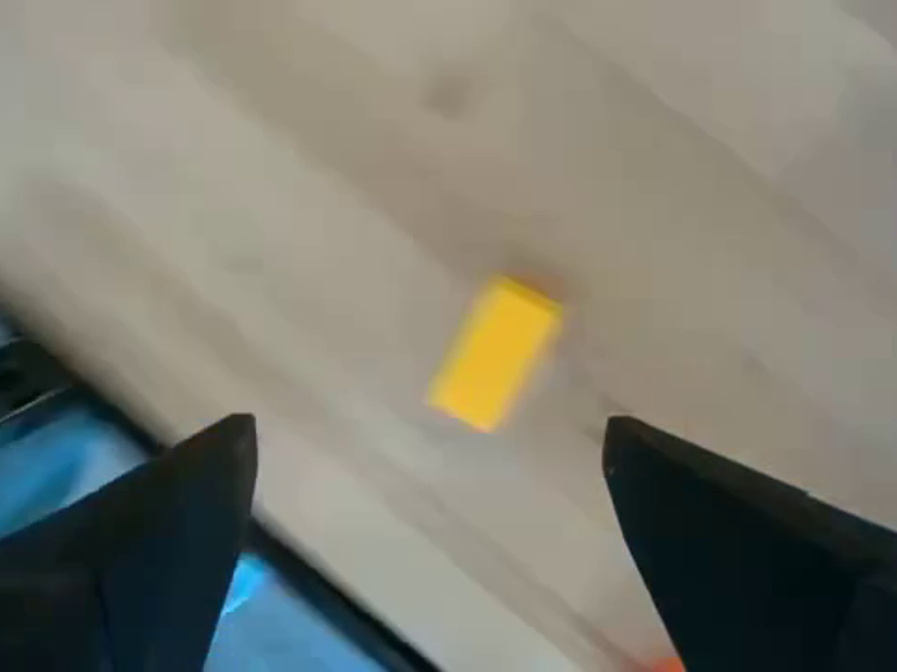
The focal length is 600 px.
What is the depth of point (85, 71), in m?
0.292
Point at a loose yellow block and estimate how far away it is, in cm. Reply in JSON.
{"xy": [496, 351], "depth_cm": 24.2}
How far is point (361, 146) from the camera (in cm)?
25.1
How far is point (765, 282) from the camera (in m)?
0.211
